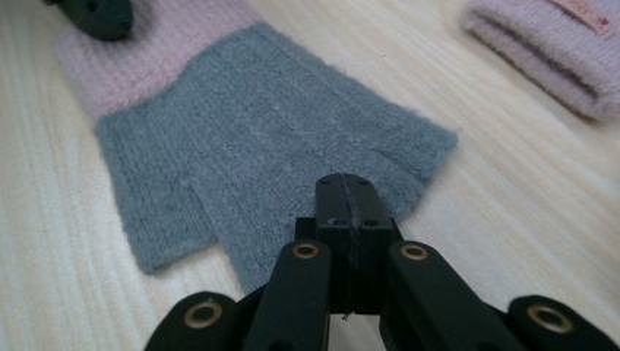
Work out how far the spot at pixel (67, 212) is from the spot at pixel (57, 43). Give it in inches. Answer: Best guess: 3.6 in.
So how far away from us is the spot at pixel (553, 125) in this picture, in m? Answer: Estimated at 0.132 m.
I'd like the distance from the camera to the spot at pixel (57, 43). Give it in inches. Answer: The spot at pixel (57, 43) sits about 6.1 in away.
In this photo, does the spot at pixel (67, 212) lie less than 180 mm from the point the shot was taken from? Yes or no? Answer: yes
